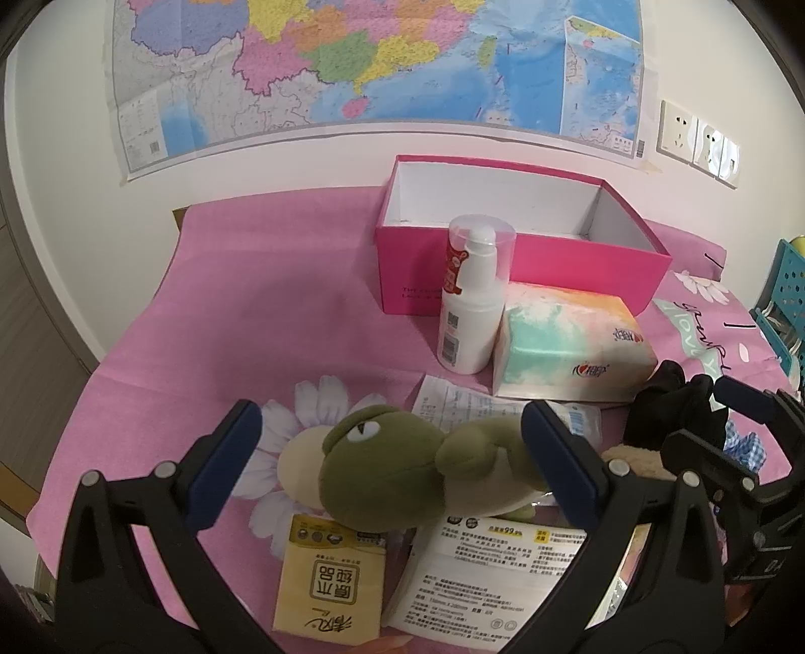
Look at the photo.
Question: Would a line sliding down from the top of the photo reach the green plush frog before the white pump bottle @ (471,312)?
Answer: No

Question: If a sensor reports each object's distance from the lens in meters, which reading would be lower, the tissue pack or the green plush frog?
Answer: The green plush frog

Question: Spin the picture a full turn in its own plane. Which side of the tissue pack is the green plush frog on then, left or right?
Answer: Left

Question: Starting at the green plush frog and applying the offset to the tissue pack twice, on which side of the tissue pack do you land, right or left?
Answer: Right

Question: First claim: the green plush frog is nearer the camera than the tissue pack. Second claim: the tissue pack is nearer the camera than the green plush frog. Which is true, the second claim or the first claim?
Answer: The first claim

